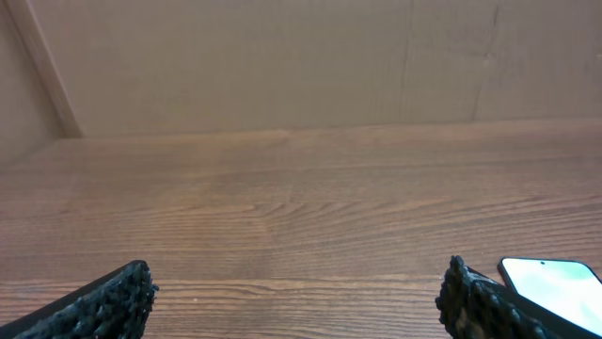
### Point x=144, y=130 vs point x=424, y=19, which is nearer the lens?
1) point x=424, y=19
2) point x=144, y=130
1

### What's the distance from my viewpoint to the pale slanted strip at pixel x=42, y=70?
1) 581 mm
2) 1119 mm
1

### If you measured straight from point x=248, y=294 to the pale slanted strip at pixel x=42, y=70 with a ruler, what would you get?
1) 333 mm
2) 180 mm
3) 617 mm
3

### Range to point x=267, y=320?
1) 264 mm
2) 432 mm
1

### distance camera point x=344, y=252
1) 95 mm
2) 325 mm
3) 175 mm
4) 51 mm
2

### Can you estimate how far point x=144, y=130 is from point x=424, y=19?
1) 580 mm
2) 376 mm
1

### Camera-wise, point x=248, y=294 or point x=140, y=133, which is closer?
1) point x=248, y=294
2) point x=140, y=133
1

